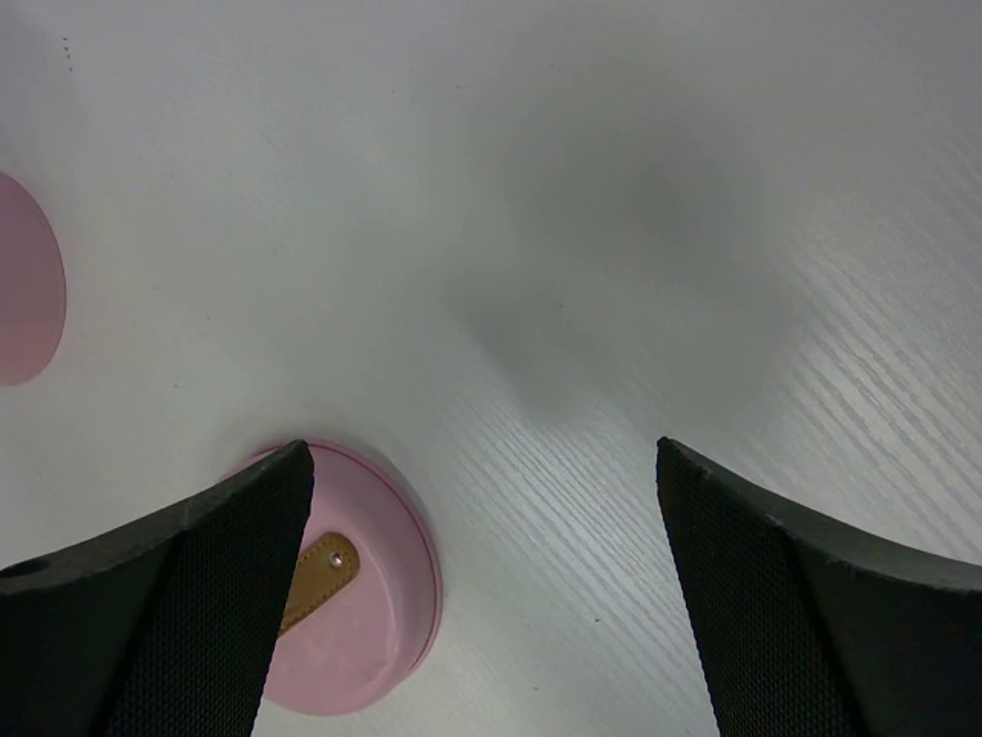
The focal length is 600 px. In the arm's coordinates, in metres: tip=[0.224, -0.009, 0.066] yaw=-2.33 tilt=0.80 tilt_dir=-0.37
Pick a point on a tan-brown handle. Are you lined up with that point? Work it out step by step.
Tan-brown handle: pixel (329, 564)
Where the gripper would land if lowered straight down: (544, 409)
Gap right in the picture ≈ -0.072 m
Gap up in the picture ≈ -0.056 m
Picture right, in the arm's axes = (cos(yaw), sin(yaw)) = (cos(-2.33), sin(-2.33)) = (-0.688, -0.725)
Picture up, in the arm's axes = (-sin(yaw), cos(yaw)) = (0.725, -0.688)
Move = gap right × picture right + gap up × picture up = -0.072 × (-0.688, -0.725) + (-0.056) × (0.725, -0.688) = (0.009, 0.091) m
Goal = tip + move = (0.224, -0.009) + (0.009, 0.091) = (0.233, 0.082) m
Length of the move = √(0.009² + 0.091²) = 0.091 m
Lined up (within 0.02 m)? 0.091 ≥ 0.02, so no
